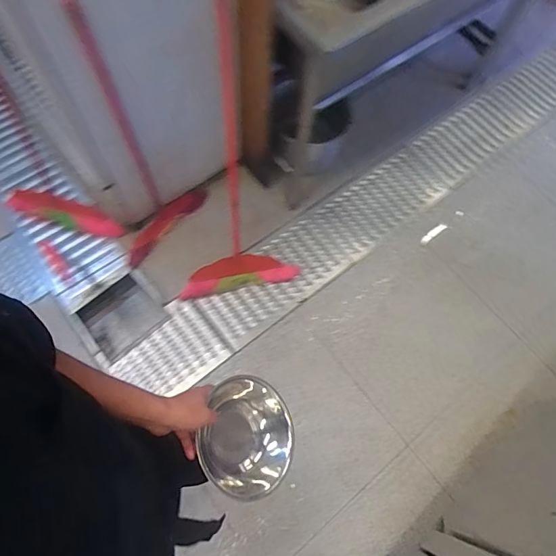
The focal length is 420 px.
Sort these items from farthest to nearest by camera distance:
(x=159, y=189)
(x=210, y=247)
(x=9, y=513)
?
1. (x=210, y=247)
2. (x=159, y=189)
3. (x=9, y=513)

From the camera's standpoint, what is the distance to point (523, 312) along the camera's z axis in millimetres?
1638

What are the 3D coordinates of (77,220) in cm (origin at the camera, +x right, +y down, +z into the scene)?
(-75.9, -21.6, 159.0)

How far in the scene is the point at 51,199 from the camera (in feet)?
5.069

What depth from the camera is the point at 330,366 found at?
1.478m

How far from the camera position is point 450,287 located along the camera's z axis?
5.523ft

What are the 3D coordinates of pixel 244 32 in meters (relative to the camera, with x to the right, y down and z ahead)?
(-0.094, -0.692, 1.183)

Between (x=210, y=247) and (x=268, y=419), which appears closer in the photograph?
(x=268, y=419)

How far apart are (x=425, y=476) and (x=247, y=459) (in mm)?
925

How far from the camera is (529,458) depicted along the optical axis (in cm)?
107.2

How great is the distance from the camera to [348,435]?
1.430 metres

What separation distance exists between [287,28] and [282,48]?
4.47 inches

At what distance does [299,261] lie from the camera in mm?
1670

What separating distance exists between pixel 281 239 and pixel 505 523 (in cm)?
114.8

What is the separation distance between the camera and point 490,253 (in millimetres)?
1793

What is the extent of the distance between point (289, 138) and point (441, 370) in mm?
1024

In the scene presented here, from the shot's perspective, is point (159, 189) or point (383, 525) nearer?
point (383, 525)

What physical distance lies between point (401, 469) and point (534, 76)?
1.905m

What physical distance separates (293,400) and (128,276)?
2.446ft

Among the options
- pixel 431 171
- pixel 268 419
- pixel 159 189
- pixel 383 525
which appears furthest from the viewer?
pixel 431 171

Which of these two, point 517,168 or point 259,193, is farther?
point 517,168

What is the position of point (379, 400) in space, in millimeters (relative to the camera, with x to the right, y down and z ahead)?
(353, 429, 1468)

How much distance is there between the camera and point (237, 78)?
137.8cm
